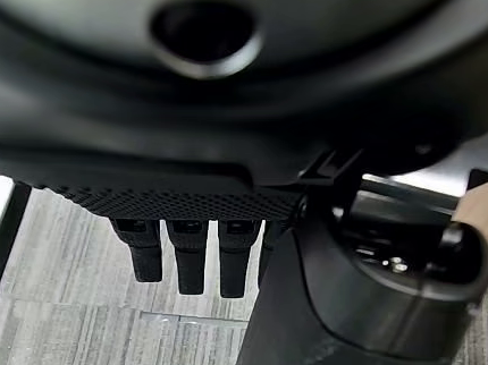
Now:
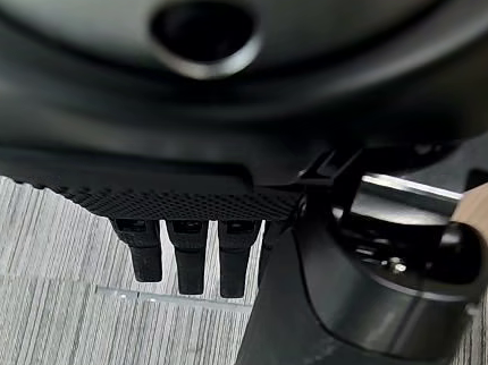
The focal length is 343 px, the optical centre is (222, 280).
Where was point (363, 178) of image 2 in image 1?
on the gripper
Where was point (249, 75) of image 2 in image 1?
on the gripper
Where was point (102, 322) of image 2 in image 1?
[146, 345]
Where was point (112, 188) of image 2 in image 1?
on the gripper
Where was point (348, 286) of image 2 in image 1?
on the gripper
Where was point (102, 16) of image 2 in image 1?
on the gripper
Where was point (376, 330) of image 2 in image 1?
on the gripper
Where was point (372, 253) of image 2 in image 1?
on the gripper
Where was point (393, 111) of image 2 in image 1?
on the gripper
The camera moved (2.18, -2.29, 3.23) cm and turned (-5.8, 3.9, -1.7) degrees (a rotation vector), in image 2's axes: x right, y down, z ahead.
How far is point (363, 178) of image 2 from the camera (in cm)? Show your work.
Match in image 1: it moves with the camera, so can't triangulate
Depth: about 5.7 cm
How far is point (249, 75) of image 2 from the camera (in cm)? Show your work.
Match in image 1: it moves with the camera, so can't triangulate
Depth: about 4.5 cm
